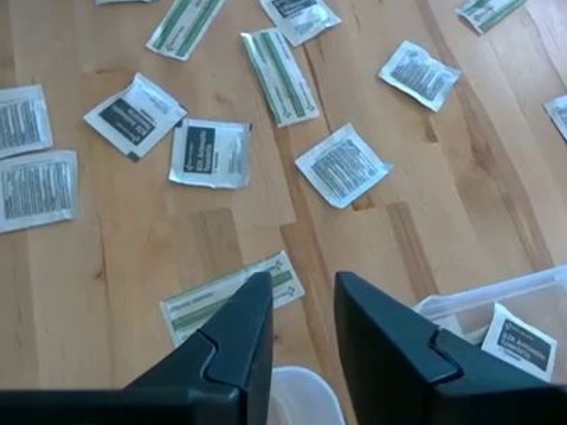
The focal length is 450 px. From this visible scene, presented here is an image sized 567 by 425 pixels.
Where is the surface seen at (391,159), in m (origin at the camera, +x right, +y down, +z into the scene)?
(0.083, -0.041, 0.352)

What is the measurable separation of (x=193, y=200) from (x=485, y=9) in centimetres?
32.8

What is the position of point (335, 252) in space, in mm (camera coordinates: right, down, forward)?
(36, 28, 318)

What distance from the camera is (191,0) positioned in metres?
0.370

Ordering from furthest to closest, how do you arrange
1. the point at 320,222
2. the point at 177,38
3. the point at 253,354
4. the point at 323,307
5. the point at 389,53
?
1. the point at 389,53
2. the point at 177,38
3. the point at 320,222
4. the point at 323,307
5. the point at 253,354

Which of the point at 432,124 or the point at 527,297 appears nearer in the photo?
the point at 527,297

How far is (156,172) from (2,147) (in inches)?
4.09

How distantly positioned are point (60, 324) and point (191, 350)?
9.51 inches

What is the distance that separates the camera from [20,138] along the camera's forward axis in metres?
0.304

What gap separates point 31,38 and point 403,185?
0.301 m

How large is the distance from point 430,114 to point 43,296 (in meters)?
0.314

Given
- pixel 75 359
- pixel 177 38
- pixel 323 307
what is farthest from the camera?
pixel 177 38

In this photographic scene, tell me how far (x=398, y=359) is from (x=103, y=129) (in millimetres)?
297

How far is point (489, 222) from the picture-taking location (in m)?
0.349

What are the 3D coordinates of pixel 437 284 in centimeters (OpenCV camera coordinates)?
(10.9, 5.1, 32.4)

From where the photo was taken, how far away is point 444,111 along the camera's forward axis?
1.235ft

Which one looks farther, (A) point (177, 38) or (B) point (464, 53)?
(B) point (464, 53)

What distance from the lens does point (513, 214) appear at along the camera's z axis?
13.97 inches

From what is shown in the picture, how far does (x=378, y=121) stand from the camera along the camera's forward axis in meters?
0.362

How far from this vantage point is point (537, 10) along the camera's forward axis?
43.8 centimetres

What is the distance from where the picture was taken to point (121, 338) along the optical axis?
27.4cm

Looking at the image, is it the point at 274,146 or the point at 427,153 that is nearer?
the point at 274,146

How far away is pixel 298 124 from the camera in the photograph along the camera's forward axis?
13.69 inches
